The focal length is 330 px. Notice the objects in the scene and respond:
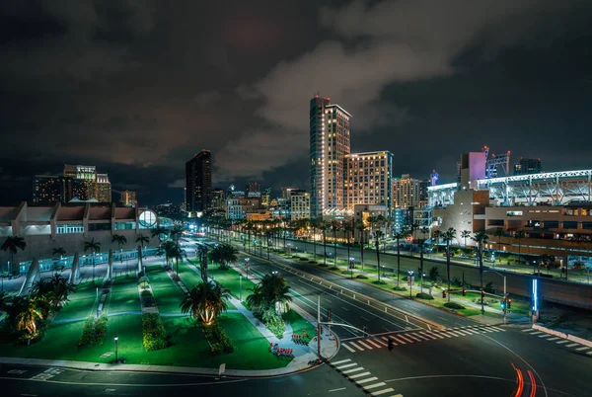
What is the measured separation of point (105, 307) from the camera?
63688 mm

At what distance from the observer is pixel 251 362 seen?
4031 centimetres

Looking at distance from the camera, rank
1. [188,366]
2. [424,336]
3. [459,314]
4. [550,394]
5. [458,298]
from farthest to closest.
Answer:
[458,298] → [459,314] → [424,336] → [188,366] → [550,394]

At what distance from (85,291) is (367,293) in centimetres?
6540

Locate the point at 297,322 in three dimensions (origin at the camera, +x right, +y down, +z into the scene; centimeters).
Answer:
(25, 2073, 5491)

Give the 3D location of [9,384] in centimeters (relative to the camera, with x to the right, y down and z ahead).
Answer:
(-3110, 2018, 3559)

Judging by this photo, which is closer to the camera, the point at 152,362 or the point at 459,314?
the point at 152,362

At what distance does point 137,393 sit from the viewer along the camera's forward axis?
33312mm

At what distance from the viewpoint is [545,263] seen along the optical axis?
75.2 metres

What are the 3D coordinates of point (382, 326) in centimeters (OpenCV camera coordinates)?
(1390, 2057, 5281)

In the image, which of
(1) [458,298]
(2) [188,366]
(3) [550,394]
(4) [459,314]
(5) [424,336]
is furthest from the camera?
(1) [458,298]

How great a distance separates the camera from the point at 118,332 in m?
50.6

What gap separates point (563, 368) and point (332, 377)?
89.4ft

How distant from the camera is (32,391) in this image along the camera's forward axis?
34031mm

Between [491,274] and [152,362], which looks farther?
[491,274]

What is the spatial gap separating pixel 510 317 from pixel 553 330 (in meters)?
7.53

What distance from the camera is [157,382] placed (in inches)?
1399

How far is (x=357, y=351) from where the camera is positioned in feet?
143

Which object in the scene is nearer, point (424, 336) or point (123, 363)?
point (123, 363)

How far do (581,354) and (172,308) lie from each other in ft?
212

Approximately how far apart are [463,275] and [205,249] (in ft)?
192

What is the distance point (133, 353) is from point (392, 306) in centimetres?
4518

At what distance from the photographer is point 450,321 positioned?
55.6 meters
